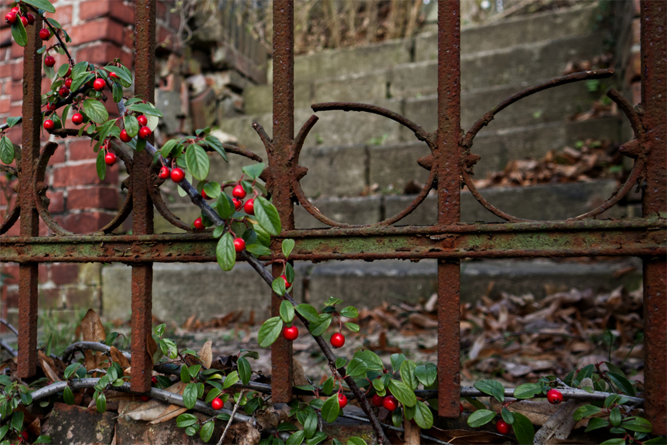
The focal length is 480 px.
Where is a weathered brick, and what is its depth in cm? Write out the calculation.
Location: (82, 175)
Edge pixels: (53, 175), (117, 175)
Size in pixels = 117 - 53 = 64 px
True size ≈ 17.5 cm
Depth = focal length * true size / size in pixels = 480 * 17.5 / 64 = 131.2 cm
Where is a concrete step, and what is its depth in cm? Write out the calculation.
Location: (349, 286)
Edge pixels: (105, 294), (637, 274)
Size in pixels = sqrt((637 - 105)^2 + (294 - 274)^2) = 532 px
True size ≈ 141.4 cm
Depth = focal length * true size / size in pixels = 480 * 141.4 / 532 = 127.6 cm
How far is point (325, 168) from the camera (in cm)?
160.2
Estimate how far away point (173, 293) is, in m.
1.363
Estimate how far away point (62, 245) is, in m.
0.669
